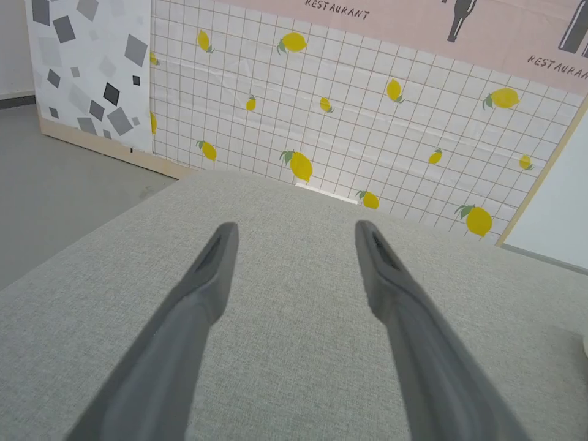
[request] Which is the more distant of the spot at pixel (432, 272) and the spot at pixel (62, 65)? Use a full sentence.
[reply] Comparing the spot at pixel (62, 65) and the spot at pixel (432, 272), the more distant object is the spot at pixel (62, 65).
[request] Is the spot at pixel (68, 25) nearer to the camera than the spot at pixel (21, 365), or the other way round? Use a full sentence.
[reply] Of the two, the spot at pixel (21, 365) and the spot at pixel (68, 25), the one nearest the camera is the spot at pixel (21, 365).
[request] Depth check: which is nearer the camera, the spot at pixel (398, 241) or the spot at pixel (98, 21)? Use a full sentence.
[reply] Comparing the spot at pixel (398, 241) with the spot at pixel (98, 21), the nearer to the camera is the spot at pixel (398, 241).
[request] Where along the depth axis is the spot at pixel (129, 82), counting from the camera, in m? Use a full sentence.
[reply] From the lens, the spot at pixel (129, 82) is about 1.006 m away.
